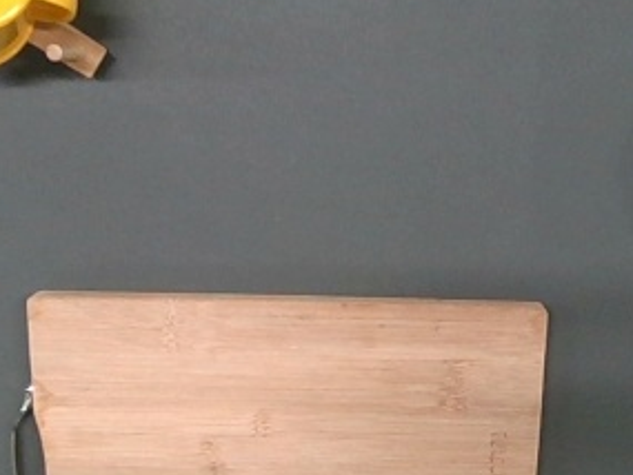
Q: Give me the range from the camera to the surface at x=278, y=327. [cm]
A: 54.8 centimetres
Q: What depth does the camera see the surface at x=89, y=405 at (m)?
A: 0.564 metres
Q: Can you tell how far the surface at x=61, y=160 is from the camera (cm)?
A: 54.6 centimetres
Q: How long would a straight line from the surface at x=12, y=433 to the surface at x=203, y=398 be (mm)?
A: 136 millimetres
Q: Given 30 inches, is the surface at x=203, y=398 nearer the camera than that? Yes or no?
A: yes
